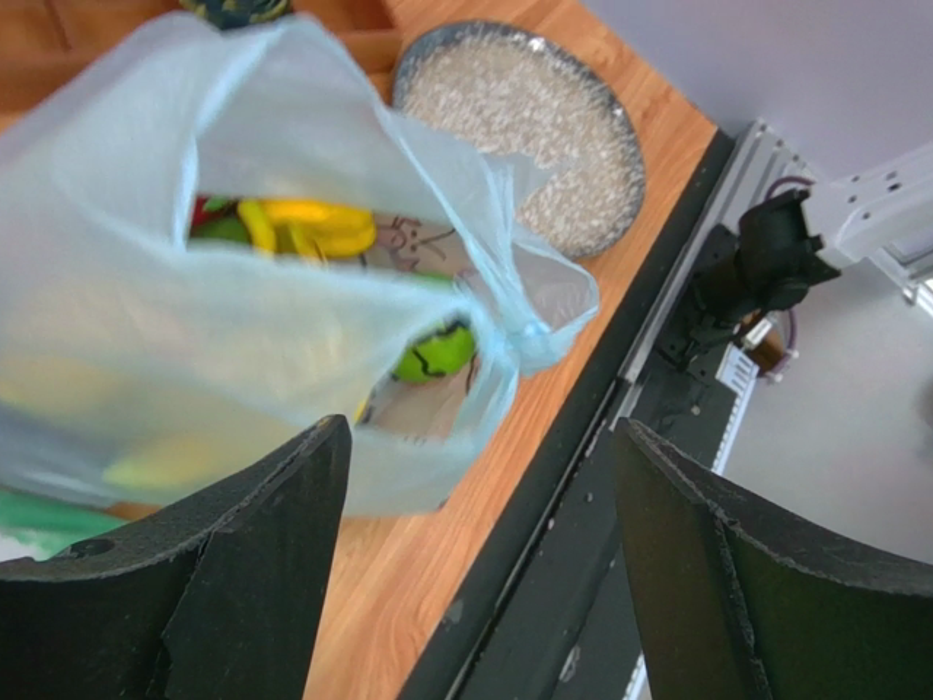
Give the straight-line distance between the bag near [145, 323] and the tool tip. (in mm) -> 187 millimeters.
